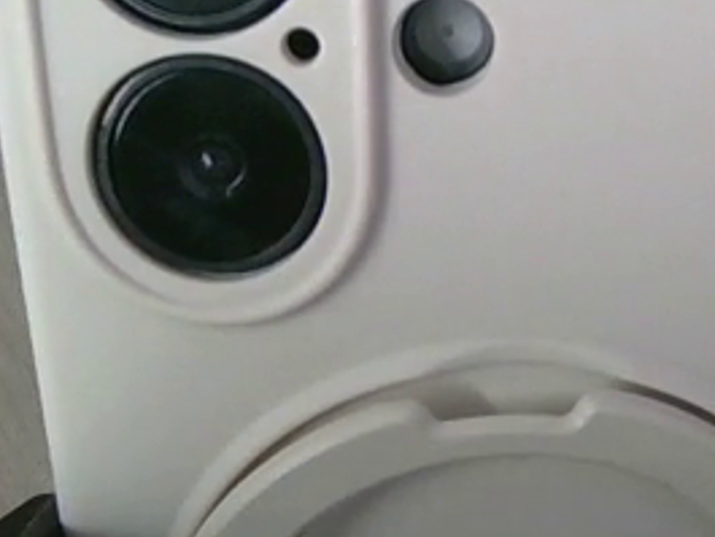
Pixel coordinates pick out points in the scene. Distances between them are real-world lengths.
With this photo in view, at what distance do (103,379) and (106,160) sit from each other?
1.8 centimetres

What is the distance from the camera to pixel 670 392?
76 millimetres

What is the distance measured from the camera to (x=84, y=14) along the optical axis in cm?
7.4

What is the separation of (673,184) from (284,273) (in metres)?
0.03

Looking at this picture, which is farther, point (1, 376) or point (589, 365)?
point (1, 376)

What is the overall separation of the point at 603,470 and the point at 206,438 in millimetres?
30

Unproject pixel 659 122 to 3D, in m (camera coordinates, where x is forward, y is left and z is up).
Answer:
(0.070, -0.021, 0.010)

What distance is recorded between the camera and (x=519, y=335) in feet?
0.25

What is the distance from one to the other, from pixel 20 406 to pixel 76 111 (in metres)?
0.15

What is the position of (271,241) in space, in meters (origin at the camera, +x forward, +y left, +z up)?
(0.078, 0.006, 0.002)

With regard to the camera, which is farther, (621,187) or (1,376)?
(1,376)

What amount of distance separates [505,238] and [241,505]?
0.094ft

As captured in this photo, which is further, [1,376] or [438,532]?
[1,376]

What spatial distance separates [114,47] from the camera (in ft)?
0.24

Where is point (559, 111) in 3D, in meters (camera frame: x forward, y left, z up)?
(0.071, -0.014, 0.011)

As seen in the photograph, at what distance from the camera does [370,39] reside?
0.233ft

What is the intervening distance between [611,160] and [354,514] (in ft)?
0.11

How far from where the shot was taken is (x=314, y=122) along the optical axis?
0.07m

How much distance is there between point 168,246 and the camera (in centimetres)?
7.9

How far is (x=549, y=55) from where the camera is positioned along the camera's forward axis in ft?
0.23

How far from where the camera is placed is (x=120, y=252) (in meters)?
0.08
